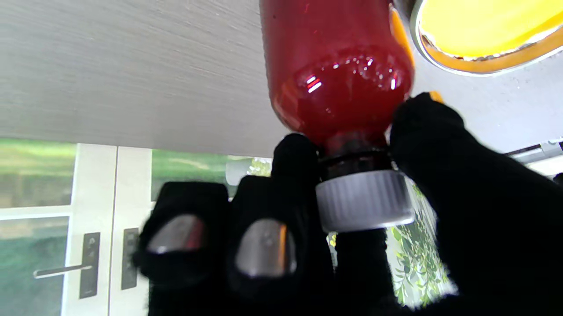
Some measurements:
**Question:** What's the depth of point (123, 199) in this frame? Answer in centimeters. Number only.
**Answer:** 32.4

**Question:** Point (160, 41) is how far from the camera? Answer in centimeters. Number only.
**Answer:** 17.5

**Question:** What's the distance from my viewpoint to point (436, 168)? Answer in centimeters. Number only.
**Answer:** 6.9

**Question:** Judging from the image, how far is point (436, 168) from point (172, 90)? Answer in centimeters. Number only.
**Answer:** 23.3

**Question:** Determine the distance from point (268, 236) to point (123, 199). Answer in centimeters. Number only.
**Answer:** 34.5

